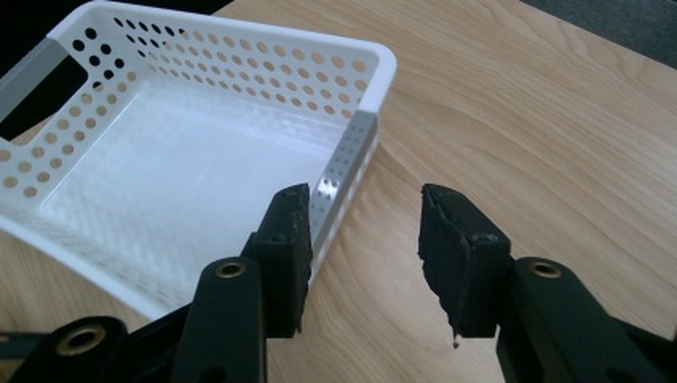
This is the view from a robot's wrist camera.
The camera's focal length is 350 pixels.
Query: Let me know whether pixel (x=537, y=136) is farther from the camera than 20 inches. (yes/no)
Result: no
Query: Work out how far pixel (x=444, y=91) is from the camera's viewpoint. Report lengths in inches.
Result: 10.4 inches
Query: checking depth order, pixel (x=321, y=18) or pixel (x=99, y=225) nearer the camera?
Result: pixel (x=99, y=225)
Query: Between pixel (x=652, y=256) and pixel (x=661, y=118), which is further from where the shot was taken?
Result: pixel (x=661, y=118)
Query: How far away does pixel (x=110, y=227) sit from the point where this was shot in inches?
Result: 10.0 inches
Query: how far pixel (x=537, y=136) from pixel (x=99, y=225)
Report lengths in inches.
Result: 12.5 inches
